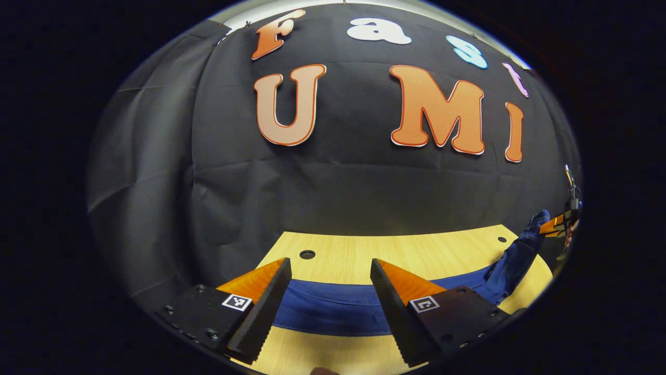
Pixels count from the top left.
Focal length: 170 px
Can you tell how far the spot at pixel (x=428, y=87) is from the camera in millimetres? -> 390
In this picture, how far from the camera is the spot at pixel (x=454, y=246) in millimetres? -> 566
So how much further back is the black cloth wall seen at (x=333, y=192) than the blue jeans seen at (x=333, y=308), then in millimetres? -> 279
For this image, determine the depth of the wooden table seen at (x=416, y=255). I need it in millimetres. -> 556
